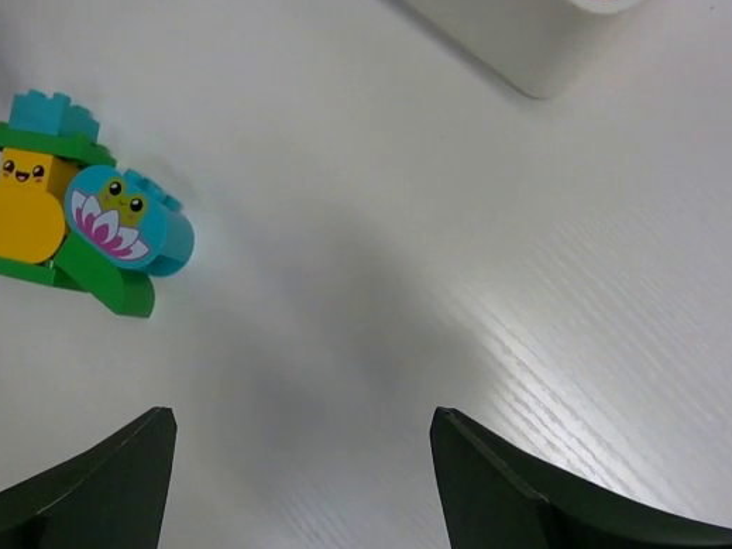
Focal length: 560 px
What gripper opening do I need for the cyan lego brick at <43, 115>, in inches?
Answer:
around 0.9 inches
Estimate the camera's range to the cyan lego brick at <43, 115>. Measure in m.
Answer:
around 0.287 metres
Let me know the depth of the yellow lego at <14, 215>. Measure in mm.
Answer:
around 288 millimetres
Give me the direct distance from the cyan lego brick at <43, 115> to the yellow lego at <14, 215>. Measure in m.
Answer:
around 0.054 metres
